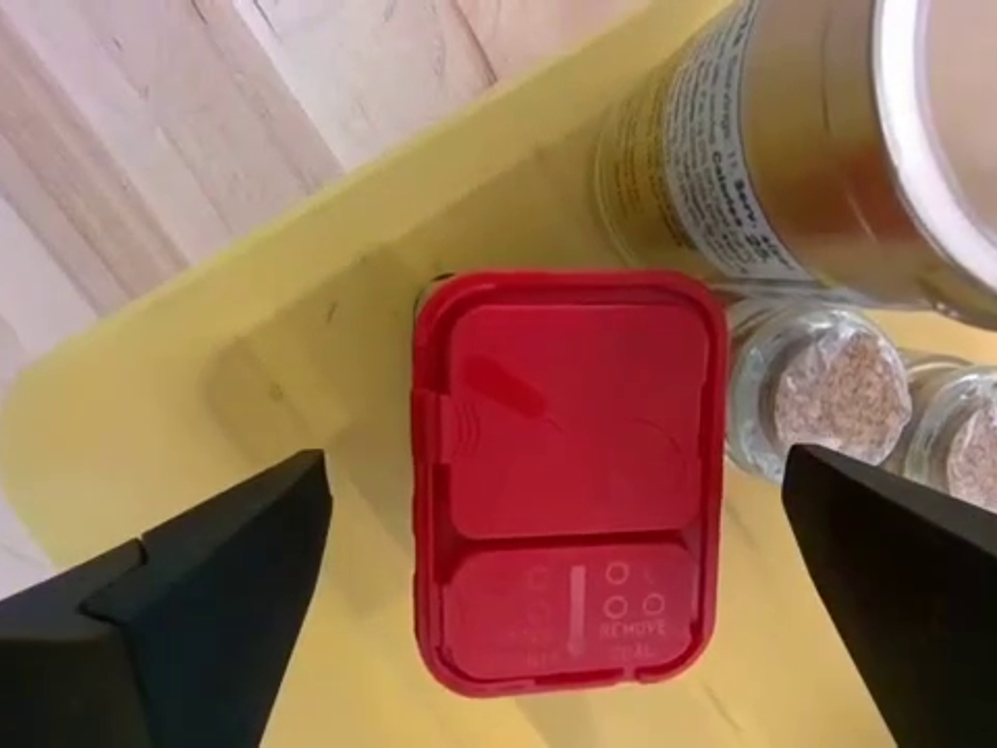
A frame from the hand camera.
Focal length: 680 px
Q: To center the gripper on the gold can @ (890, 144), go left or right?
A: Right.
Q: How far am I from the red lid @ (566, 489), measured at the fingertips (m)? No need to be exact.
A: Approx. 0.01 m.
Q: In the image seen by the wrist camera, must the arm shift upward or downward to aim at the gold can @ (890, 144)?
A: Up.
